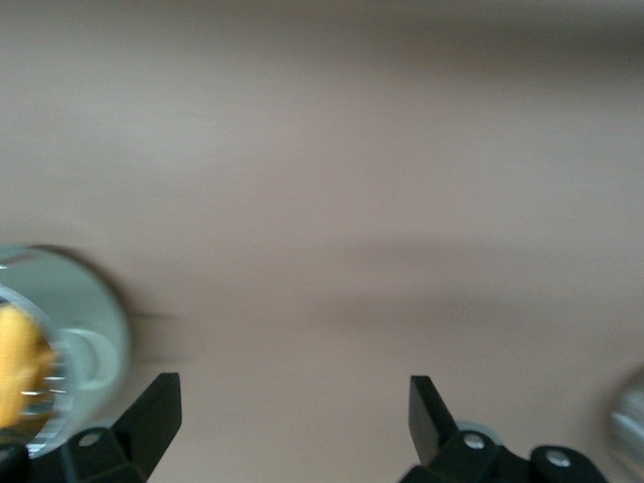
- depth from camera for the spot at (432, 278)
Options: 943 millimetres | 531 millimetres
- 531 millimetres
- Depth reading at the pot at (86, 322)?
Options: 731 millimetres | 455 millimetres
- 455 millimetres
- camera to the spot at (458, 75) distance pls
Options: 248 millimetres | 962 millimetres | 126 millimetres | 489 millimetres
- 489 millimetres
